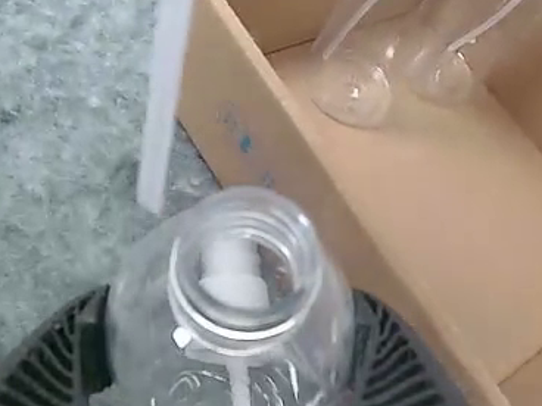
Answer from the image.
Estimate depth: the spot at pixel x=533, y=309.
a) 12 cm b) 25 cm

b) 25 cm

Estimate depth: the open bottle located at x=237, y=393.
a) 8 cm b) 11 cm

b) 11 cm

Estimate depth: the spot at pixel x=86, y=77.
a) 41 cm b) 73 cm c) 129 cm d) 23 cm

d) 23 cm

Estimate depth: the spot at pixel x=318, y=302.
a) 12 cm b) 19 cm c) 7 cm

a) 12 cm

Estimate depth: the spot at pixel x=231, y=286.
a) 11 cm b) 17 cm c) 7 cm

a) 11 cm

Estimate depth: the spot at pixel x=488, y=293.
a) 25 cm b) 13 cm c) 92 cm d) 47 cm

a) 25 cm

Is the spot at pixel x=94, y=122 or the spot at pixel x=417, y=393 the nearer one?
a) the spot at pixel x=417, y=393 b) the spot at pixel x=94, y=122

a) the spot at pixel x=417, y=393

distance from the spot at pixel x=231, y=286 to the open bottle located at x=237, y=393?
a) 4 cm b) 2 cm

b) 2 cm

